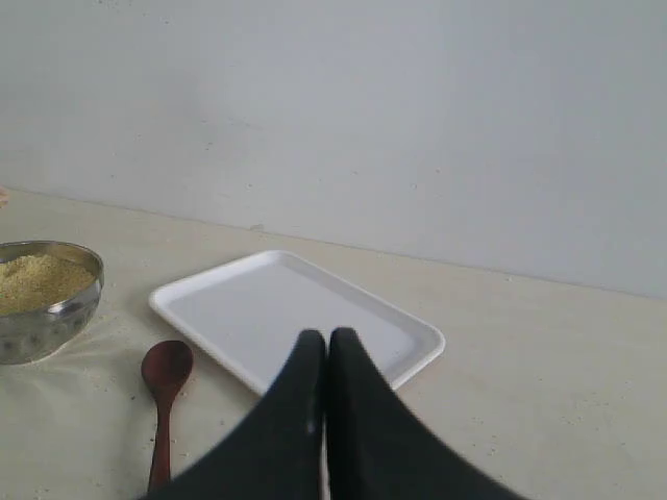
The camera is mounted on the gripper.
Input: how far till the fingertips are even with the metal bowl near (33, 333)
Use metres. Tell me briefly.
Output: 0.243 m forward.
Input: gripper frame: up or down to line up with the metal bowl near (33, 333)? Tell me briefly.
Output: It's down.
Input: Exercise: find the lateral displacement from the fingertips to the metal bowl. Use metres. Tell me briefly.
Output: About 0.223 m to the left, I think.
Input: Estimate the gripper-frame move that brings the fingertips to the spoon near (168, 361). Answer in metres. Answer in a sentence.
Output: Move 0.133 m to the left, 0.185 m down and 0.268 m forward.
